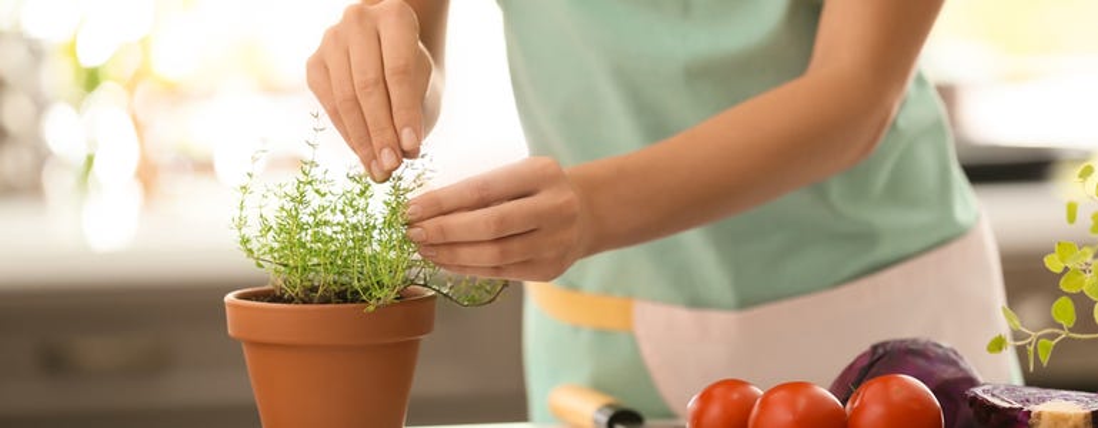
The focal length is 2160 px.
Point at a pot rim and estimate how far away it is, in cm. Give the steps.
Location: (327, 320)
Edges: (226, 320), (433, 320)
Apparent size = 433 - 226 = 207 px
True size ≈ 15.0 cm
Distance = focal length * true size / apparent size = 2160 * 15.0 / 207 = 156.5 cm
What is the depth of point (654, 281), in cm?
214.0
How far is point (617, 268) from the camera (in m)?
2.134
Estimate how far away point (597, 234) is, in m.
1.724
